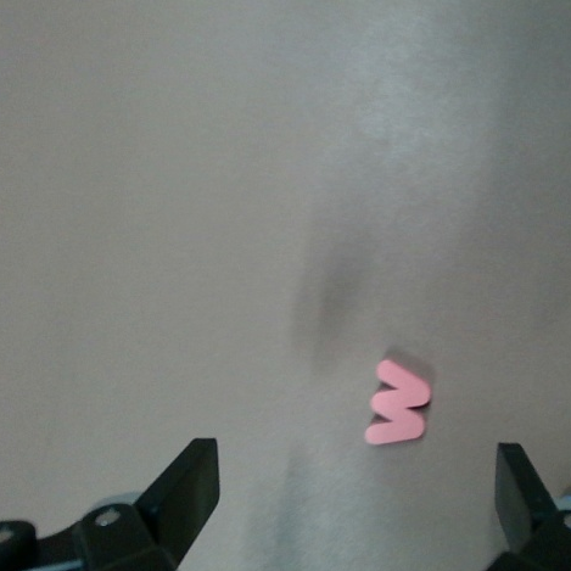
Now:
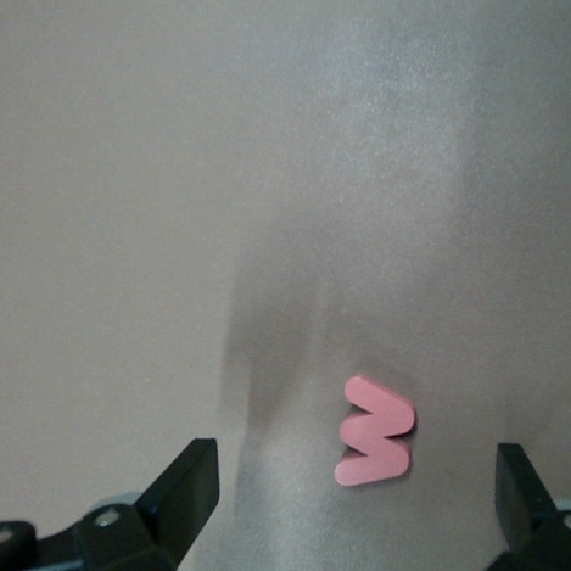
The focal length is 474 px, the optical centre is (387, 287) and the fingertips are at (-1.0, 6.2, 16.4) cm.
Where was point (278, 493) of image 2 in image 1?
[317, 449]
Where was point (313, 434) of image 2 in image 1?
[348, 403]
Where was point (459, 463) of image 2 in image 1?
[465, 431]
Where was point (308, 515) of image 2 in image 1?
[342, 467]
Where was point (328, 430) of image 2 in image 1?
[361, 401]
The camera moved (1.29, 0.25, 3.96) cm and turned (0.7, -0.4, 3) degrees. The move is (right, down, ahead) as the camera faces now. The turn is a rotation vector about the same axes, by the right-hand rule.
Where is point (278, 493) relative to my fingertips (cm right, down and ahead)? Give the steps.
Same point in image 1: (317, 449)
Lens distortion: small
Without the rotation = (317, 449) rotated by (-0.7, 0.4, -3) degrees = (329, 459)
Parallax in x = 329 − 278 = 51 px
Pixels from centre = 329 − 387 = -58 px
Depth = (focal length × move right − pixels from centre × move ahead) / parallax = (474 × 1.29 − (-58) × 3.96) / 51 = (611.46 − (-229.68)) / 51 = 841.14 / 51 = 16.5 cm
Right of the camera = (x − centre x) × depth / focal length = (278 − 387) × 16.5 / 474 = -3.8 cm
Down from the camera = (y − centre y) × depth / focal length = (493 − 287) × 16.5 / 474 = 7.2 cm
Offset = (right, down, depth) − fingertips = (-3.8, 7.2, 16.5) − (-1.0, 6.2, 16.4) = (-2.8, 1.0, 0.1) cm
Between the fingers? maybe
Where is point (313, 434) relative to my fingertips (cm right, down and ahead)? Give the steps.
Same point in image 1: (348, 403)
Lens distortion: small
Without the rotation = (348, 403) rotated by (-0.7, 0.4, -3) degrees = (358, 411)
Parallax in x = 358 − 313 = 45 px
Pixels from centre = 358 − 387 = -29 px
Depth = (focal length × move right − pixels from centre × move ahead) / parallax = (474 × 1.29 − (-29) × 3.96) / 45 = (611.46 − (-114.84)) / 45 = 726.3 / 45 = 16.1 cm
Right of the camera = (x − centre x) × depth / focal length = (313 − 387) × 16.1 / 474 = -2.5 cm
Down from the camera = (y − centre y) × depth / focal length = (434 − 287) × 16.1 / 474 = 5.0 cm
Offset = (right, down, depth) − fingertips = (-2.5, 5.0, 16.1) − (-1.0, 6.2, 16.4) = (-1.5, -1.2, -0.3) cm
Between the fingers? maybe
